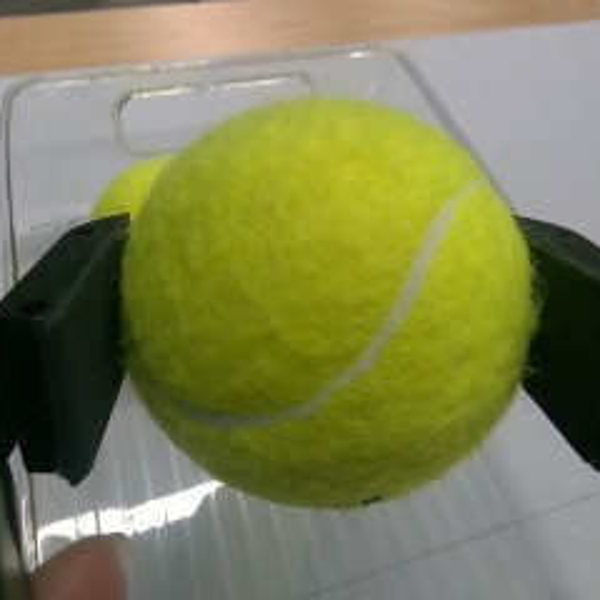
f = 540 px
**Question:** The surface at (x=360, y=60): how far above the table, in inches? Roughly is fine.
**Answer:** 3in.

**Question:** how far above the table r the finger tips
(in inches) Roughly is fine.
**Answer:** 5in.

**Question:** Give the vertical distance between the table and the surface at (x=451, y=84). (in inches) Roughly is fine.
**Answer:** 0in.

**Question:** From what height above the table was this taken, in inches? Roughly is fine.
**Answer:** 8in.

